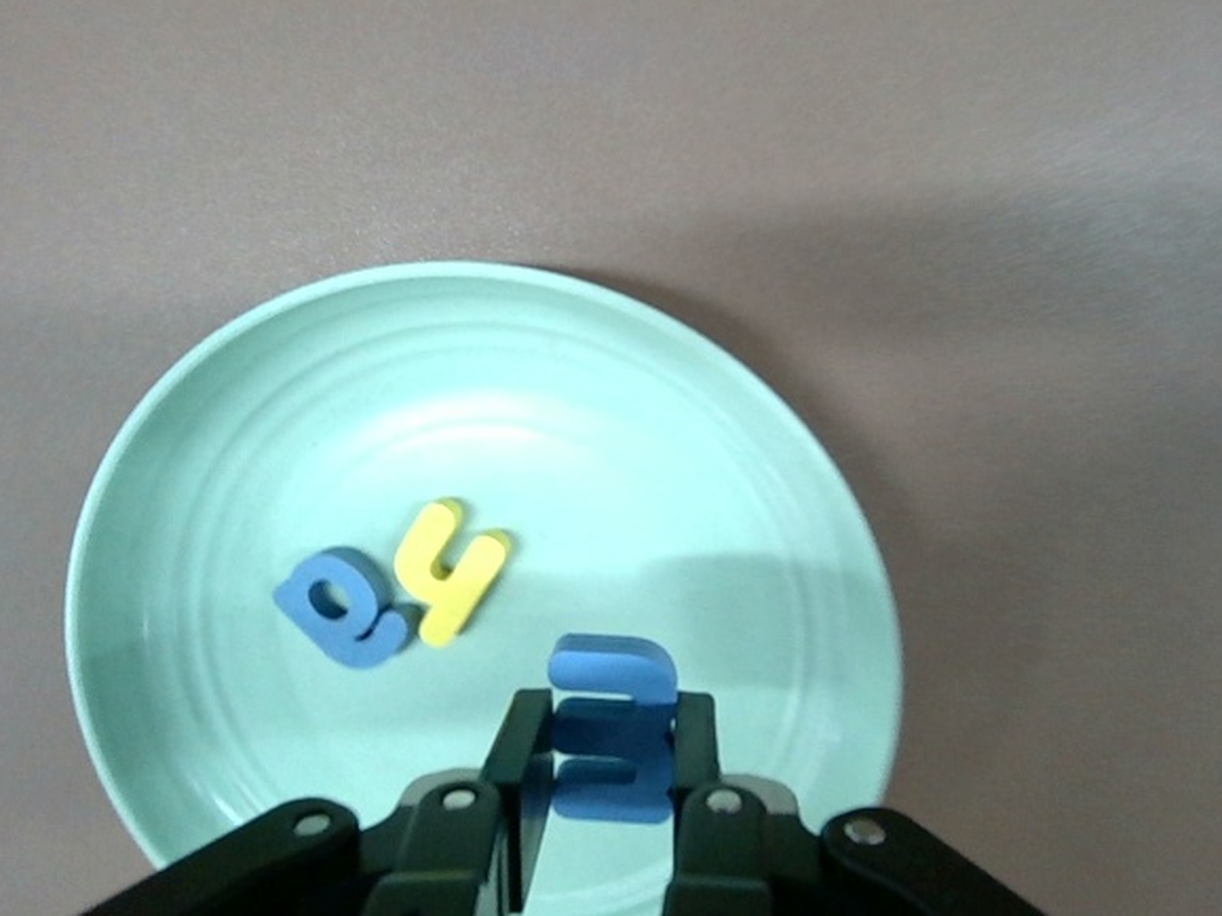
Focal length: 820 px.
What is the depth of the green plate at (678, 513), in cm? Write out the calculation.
Actual span ≈ 18.8 cm
Edge pixels: (70, 575), (868, 531)
Span in pixels = √((868 - 70)² + (575 - 531)²) = 799 px
Depth = focal length × actual span / span in pixels = 820 × 18.8 / 799 = 19.3 cm
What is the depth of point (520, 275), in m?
0.18
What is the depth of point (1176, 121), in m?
0.18
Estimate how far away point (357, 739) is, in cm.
22.1
